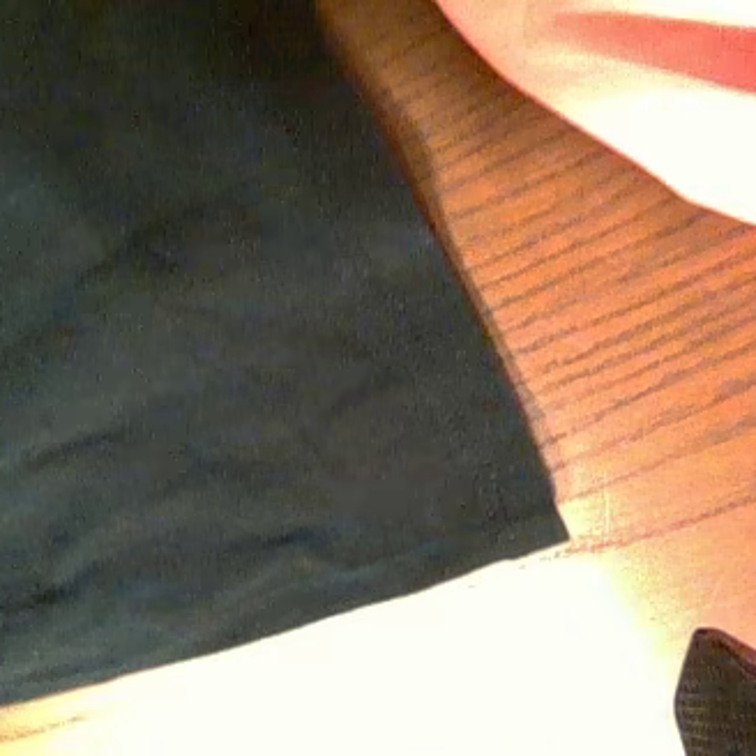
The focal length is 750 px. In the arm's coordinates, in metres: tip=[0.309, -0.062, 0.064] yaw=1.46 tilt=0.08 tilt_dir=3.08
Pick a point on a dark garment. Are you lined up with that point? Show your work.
Dark garment: pixel (54, 383)
Spot straight below the gripper: (330, 449)
Gap right in the image ≈ -0.061 m
Gap up in the image ≈ 0.014 m
Image right, in the arm's axes = (cos(yaw), sin(yaw)) = (cos(1.46), sin(1.46)) = (0.111, 0.994)
Image up, in the arm's axes = (-sin(yaw), cos(yaw)) = (-0.994, 0.111)
Move = gap right × image right + gap up × image up = -0.061 × (0.111, 0.994) + 0.014 × (-0.994, 0.111) = (-0.021, -0.059) m
Target = tip + move = (0.309, -0.062) + (-0.021, -0.059) = (0.288, -0.121) m
Length of the move = √((-0.021)² + (-0.059)²) = 0.063 m
Lined up (within 0.02 m)? 0.063 ≥ 0.02, so no
